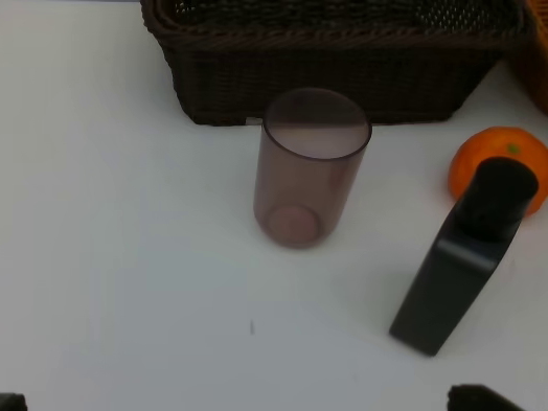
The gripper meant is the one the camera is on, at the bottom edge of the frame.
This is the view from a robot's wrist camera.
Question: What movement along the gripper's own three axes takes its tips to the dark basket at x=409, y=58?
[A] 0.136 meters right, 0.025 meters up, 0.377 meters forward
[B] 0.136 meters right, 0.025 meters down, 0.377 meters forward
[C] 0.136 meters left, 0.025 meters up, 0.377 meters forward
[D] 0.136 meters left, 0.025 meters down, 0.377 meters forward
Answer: [A] 0.136 meters right, 0.025 meters up, 0.377 meters forward

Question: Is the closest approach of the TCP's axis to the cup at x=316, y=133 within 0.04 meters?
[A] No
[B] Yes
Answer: [A] No

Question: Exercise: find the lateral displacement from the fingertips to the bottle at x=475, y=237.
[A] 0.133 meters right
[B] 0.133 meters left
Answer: [A] 0.133 meters right

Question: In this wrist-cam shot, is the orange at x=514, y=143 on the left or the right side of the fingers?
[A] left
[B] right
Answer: [B] right

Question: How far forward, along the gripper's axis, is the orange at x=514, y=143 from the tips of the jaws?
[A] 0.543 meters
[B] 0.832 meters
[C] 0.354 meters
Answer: [C] 0.354 meters

